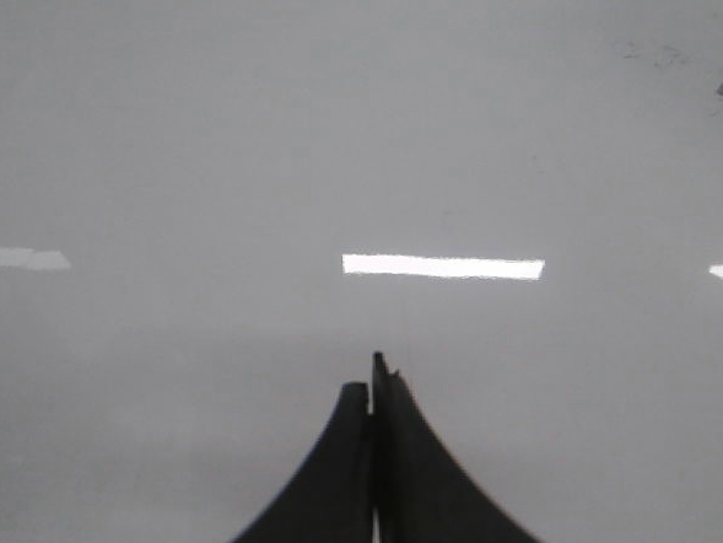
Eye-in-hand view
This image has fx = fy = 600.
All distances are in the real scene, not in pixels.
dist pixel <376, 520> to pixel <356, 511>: 0.7 in
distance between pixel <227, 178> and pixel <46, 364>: 5.5 in
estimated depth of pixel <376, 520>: 3.6 in
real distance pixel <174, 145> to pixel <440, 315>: 6.7 in
